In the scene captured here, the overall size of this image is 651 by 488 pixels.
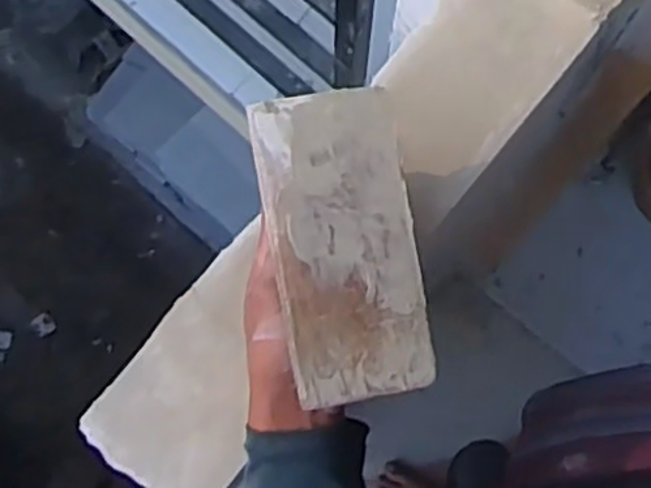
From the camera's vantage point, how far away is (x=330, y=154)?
500 mm

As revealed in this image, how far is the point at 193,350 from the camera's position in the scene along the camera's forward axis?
0.553 metres

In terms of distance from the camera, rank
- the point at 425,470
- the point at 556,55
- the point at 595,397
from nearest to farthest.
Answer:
1. the point at 556,55
2. the point at 595,397
3. the point at 425,470

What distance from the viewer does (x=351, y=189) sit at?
1.640 ft

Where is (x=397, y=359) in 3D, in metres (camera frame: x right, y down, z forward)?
(0.041, 0.066, 0.492)

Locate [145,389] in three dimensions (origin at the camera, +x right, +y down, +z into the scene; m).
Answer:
(-0.114, 0.092, 0.549)

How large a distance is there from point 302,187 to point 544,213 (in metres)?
1.177

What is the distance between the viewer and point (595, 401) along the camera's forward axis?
0.699m

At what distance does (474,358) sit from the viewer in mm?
1541

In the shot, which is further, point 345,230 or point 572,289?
point 572,289

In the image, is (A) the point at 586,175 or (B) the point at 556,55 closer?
(B) the point at 556,55

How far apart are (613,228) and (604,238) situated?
0.025m

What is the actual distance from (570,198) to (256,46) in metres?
0.660

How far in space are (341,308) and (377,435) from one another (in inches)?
41.36

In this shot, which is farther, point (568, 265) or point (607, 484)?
point (568, 265)

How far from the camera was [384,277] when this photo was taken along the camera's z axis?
1.629ft

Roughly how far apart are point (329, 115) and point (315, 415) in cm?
17.6

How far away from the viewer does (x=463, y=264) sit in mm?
1544

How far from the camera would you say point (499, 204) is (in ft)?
5.130

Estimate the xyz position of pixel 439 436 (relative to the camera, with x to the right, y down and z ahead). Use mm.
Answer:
(199, 338, 1515)

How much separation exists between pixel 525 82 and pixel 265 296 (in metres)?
0.250

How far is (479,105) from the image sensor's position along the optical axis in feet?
1.968

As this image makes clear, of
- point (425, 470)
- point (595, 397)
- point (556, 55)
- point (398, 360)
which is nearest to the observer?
point (398, 360)
